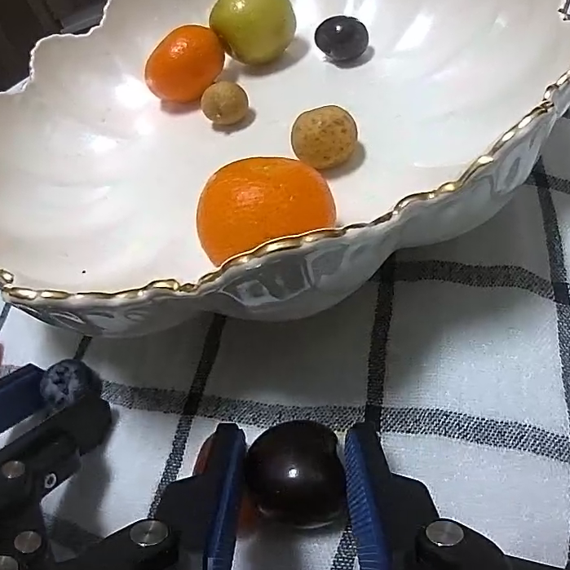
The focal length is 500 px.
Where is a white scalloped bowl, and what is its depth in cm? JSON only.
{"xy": [76, 195], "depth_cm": 22.7}
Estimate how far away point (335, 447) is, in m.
0.122
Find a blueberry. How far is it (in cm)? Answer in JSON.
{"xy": [343, 37], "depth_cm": 22.9}
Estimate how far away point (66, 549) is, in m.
0.137
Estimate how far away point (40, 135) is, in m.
0.232
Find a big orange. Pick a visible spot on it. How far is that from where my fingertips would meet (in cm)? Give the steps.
Where the fingertips would meet: at (298, 442), depth ≈ 12.9 cm
Big orange: at (253, 202), depth ≈ 14.3 cm
Ahead = object depth − fingertip depth = 14.3 − 12.9 = 1.4 cm
Right of the fingertips ≈ -1.3 cm
Down from the fingertips ≈ -6.6 cm
Straight-line distance = √(ahead² + right² + down²) = √(1.4² + (-1.3)² + (-6.6)²) = 6.9 cm
